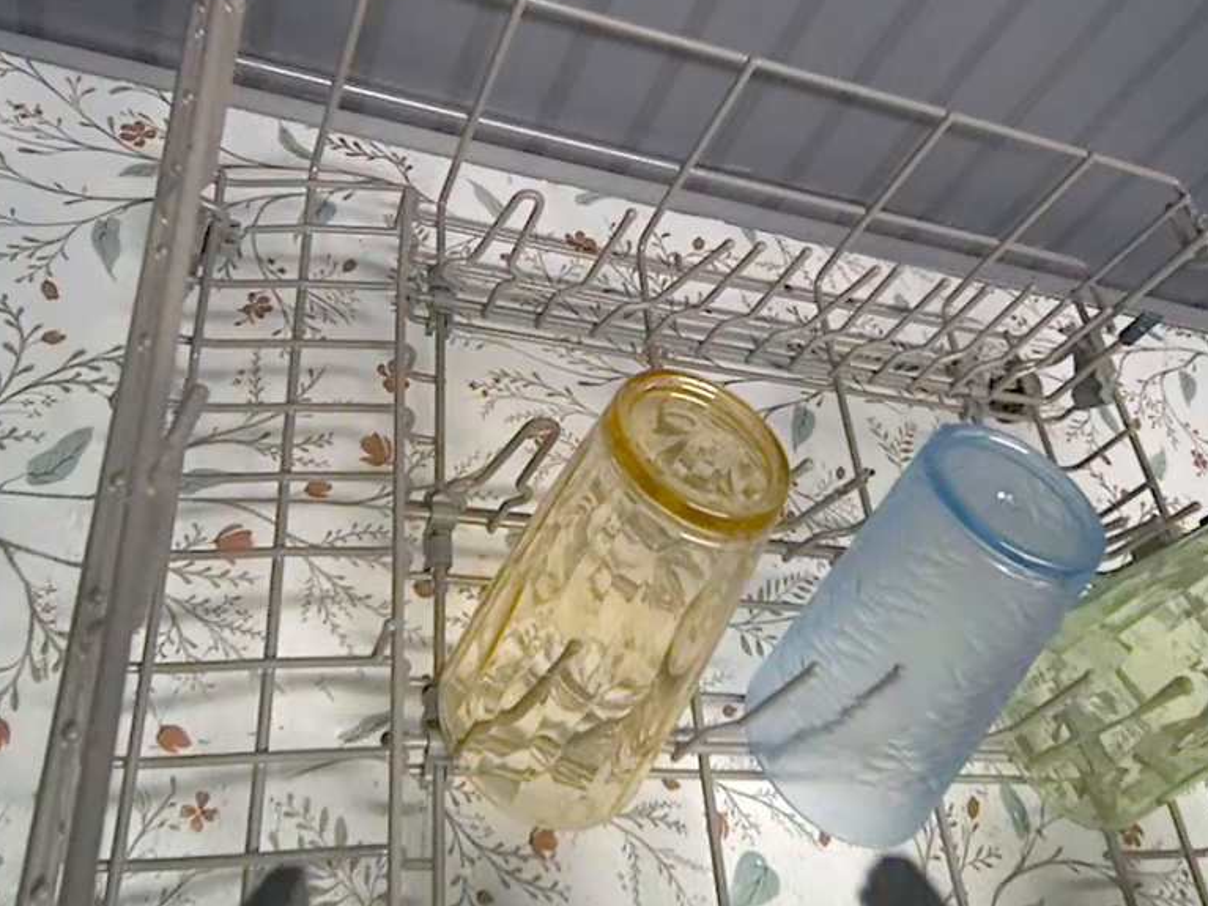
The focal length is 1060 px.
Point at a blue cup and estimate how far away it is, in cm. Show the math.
Position in the image: (874, 698)
Edge pixels: (796, 809), (1046, 459)
Size in pixels = sqrt((1046 - 796)^2 + (809 - 459)^2) = 430 px
Actual size: about 15.2 cm
Distance from the camera = focal length * actual size / size in pixels = 1060 * 15.2 / 430 = 37.5 cm
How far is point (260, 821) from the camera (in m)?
0.37
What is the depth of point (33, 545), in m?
0.40
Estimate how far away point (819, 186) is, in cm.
70.1
